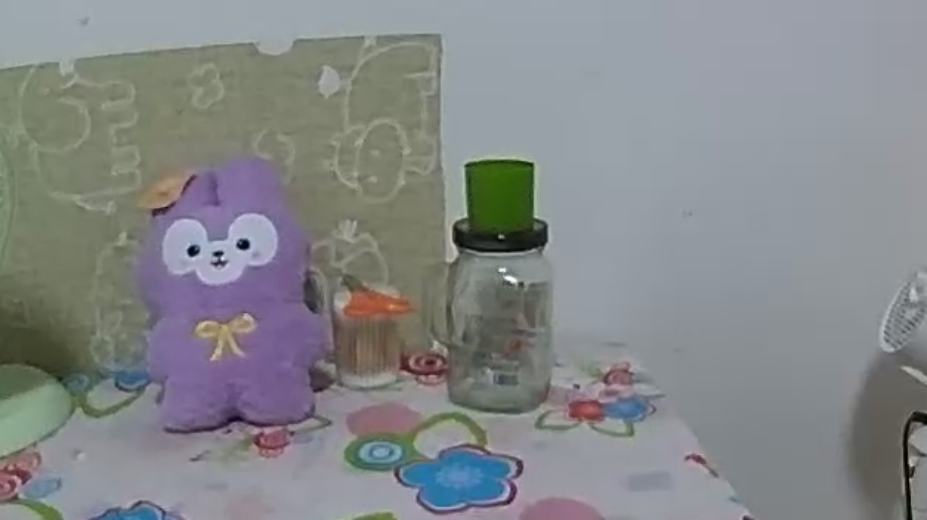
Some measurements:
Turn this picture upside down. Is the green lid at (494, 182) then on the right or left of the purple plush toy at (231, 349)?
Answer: left
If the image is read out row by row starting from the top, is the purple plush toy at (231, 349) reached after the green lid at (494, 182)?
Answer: yes
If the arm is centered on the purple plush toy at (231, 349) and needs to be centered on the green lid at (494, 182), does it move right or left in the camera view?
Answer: right
